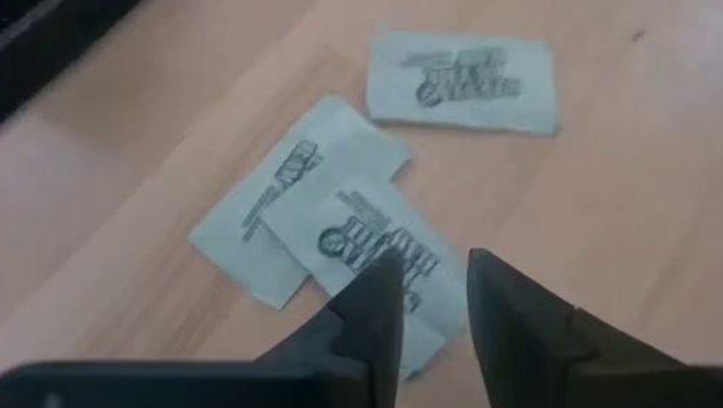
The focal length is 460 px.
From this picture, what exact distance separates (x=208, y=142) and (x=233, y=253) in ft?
0.120

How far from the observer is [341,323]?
2.79 inches

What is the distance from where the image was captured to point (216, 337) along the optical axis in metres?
0.128

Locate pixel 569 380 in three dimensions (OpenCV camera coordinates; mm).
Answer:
(28, 24, 59)

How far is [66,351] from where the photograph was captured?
0.418 feet

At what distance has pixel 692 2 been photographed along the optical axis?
0.160 m

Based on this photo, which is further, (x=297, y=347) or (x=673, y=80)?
(x=673, y=80)

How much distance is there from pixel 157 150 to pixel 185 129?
0.42 inches

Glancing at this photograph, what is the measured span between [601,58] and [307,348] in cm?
14.6

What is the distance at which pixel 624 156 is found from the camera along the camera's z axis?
143mm

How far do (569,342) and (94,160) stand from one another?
0.141 m

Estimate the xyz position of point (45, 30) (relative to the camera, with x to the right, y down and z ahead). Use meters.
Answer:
(-0.096, -0.053, 0.143)

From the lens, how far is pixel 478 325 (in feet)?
0.318

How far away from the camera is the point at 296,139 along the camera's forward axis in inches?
5.63

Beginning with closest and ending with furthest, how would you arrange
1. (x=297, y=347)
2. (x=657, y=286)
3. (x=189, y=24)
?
(x=297, y=347), (x=657, y=286), (x=189, y=24)

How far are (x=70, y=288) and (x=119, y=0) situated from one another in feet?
0.313

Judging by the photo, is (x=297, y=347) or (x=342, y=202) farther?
(x=342, y=202)

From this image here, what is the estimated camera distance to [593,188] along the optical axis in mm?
140

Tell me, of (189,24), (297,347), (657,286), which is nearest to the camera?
(297,347)

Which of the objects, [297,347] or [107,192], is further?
[107,192]

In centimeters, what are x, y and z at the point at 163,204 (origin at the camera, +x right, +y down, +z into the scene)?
(-5.9, 0.0, 13.9)

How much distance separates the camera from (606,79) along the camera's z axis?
15.1 cm

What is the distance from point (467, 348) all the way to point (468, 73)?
8.7cm
